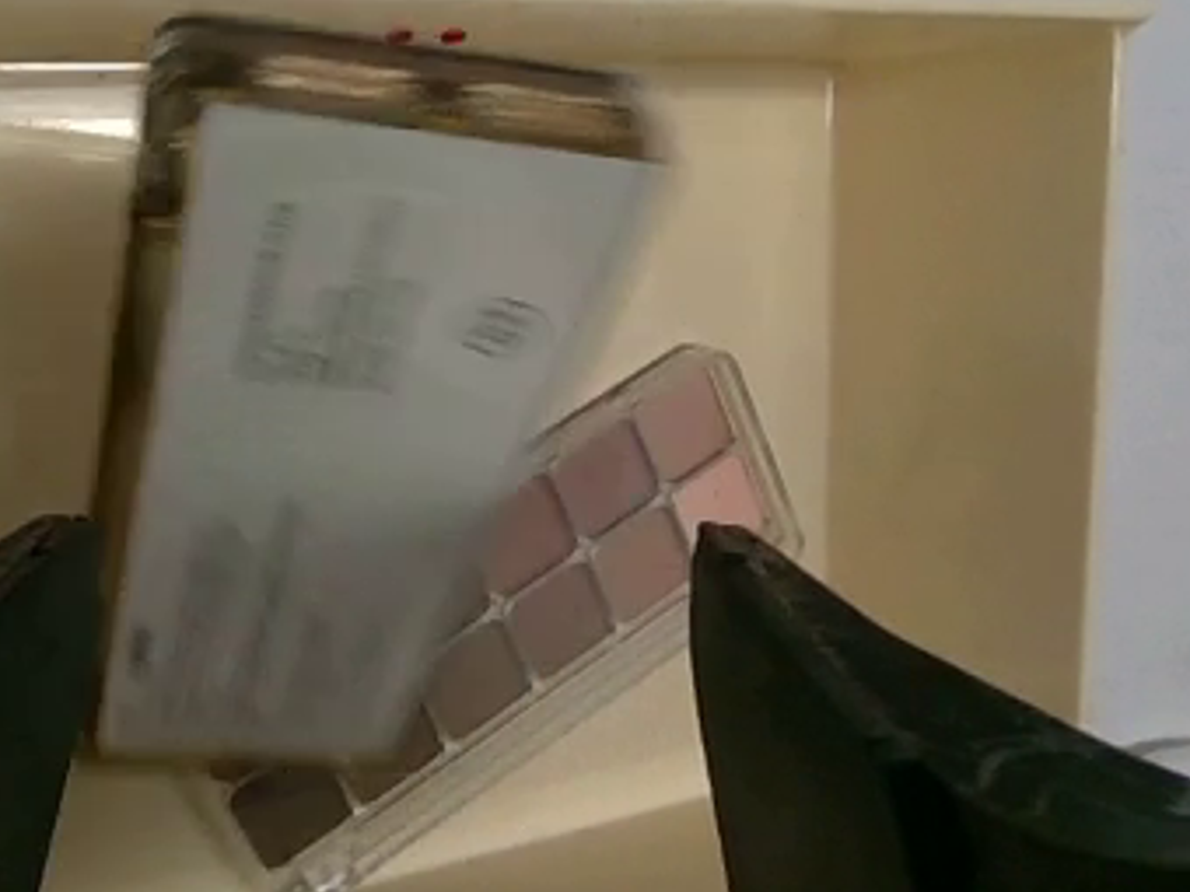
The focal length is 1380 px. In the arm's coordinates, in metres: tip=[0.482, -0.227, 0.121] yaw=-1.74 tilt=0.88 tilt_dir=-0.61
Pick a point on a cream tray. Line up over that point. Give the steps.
Cream tray: at (971, 299)
Going straight down, the gripper lands at: (143, 432)
Offset right in the image ~ 0.148 m
Offset up in the image ~ 0.021 m
Image right, in the arm's axes = (cos(yaw), sin(yaw)) = (cos(-1.74), sin(-1.74)) = (-0.168, -0.986)
Image up, in the arm's axes = (-sin(yaw), cos(yaw)) = (0.986, -0.168)
Move = offset right * image right + offset up * image up = 0.148 * (-0.168, -0.986) + 0.021 * (0.986, -0.168) = (-0.004, -0.149) m
New position = tip + move = (0.482, -0.227) + (-0.004, -0.149) = (0.478, -0.376) m
Distance to move = sqrt((-0.004)**2 + (-0.149)**2) = 0.149 m
Lined up before the move (within 0.02 m)? 0.149 >= 0.02, so no
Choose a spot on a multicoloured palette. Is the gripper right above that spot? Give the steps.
Multicoloured palette: at (610, 533)
Going straight down, the gripper lands at: (143, 432)
Offset right in the image ~ 0.091 m
Offset up in the image ~ -0.025 m
Image right, in the arm's axes = (cos(yaw), sin(yaw)) = (cos(-1.74), sin(-1.74)) = (-0.168, -0.986)
Image up, in the arm's axes = (-sin(yaw), cos(yaw)) = (0.986, -0.168)
Move = offset right * image right + offset up * image up = 0.091 * (-0.168, -0.986) + (-0.025) * (0.986, -0.168) = (-0.040, -0.086) m
New position = tip + move = (0.482, -0.227) + (-0.040, -0.086) = (0.442, -0.313) m
Distance to move = sqrt((-0.040)**2 + (-0.086)**2) = 0.095 m
Lined up (within 0.02 m)? 0.095 >= 0.02, so no
